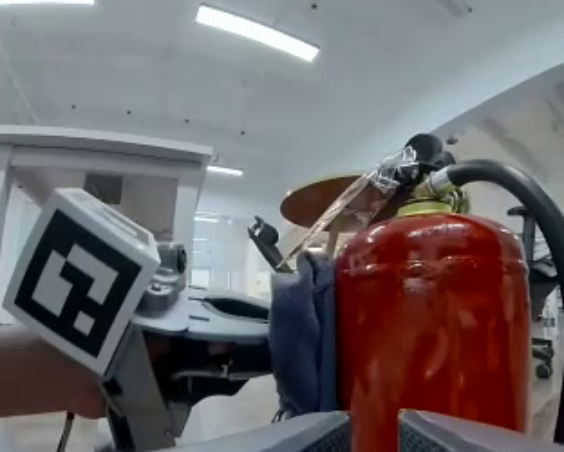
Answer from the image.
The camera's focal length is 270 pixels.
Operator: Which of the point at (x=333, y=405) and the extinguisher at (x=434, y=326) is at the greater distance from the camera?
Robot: The point at (x=333, y=405).
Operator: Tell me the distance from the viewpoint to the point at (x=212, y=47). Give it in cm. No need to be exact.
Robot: 363 centimeters.
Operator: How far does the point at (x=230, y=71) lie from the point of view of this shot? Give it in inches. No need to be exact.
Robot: 158 inches.
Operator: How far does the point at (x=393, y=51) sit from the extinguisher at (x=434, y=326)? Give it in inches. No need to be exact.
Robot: 162 inches.
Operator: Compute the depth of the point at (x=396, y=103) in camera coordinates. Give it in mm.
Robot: 3228 millimeters.
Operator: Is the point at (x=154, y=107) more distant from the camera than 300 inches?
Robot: No.
